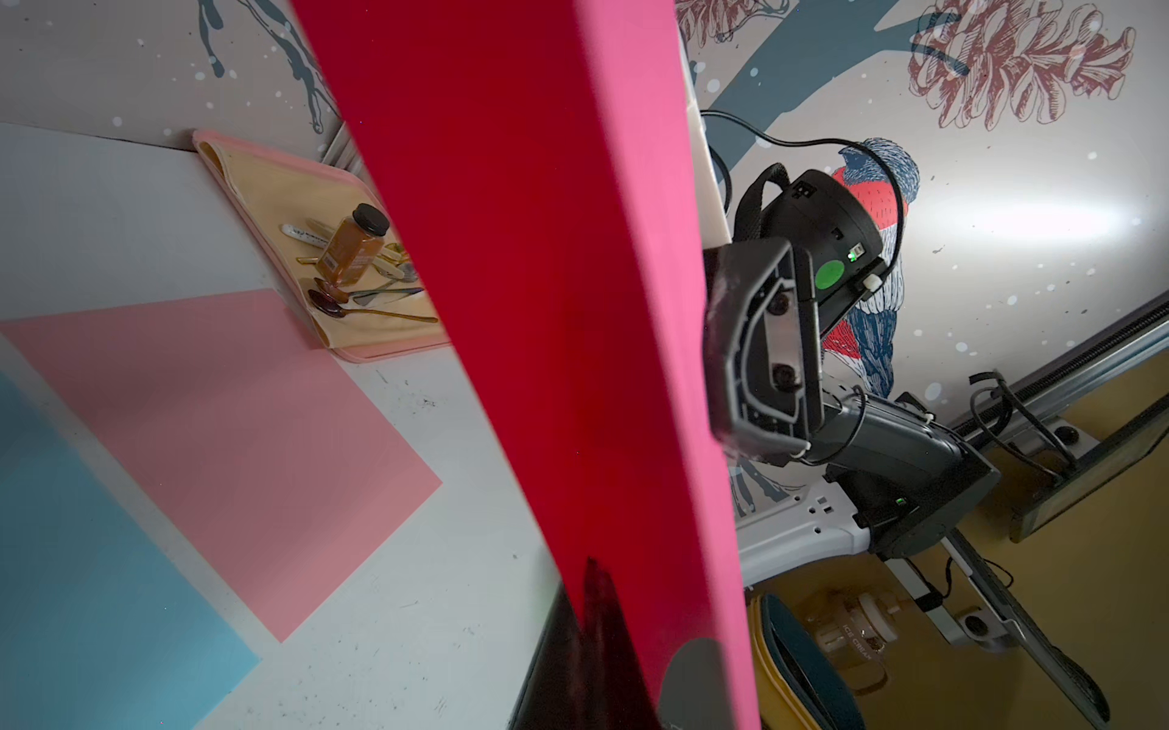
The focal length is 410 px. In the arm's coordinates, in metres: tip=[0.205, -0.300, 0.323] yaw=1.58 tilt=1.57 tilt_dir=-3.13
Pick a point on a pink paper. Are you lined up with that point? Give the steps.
Pink paper: at (233, 417)
Spot straight below the gripper: below the picture
Offset right in the picture ≈ -0.148 m
Offset up in the picture ≈ 0.243 m
Picture right, in the arm's axes = (cos(yaw), sin(yaw)) = (cos(1.58), sin(1.58)) = (-0.009, 1.000)
Picture up, in the arm's axes = (-sin(yaw), cos(yaw)) = (-1.000, -0.009)
Move = offset right * picture right + offset up * picture up = -0.148 * (-0.009, 1.000) + 0.243 * (-1.000, -0.009) = (-0.242, -0.150) m
Target = tip + move = (0.205, -0.300) + (-0.242, -0.150) = (-0.037, -0.450) m
Length of the move = sqrt((-0.242)^2 + (-0.150)^2) = 0.285 m
Lined up (within 0.02 m)? 0.285 >= 0.02, so no
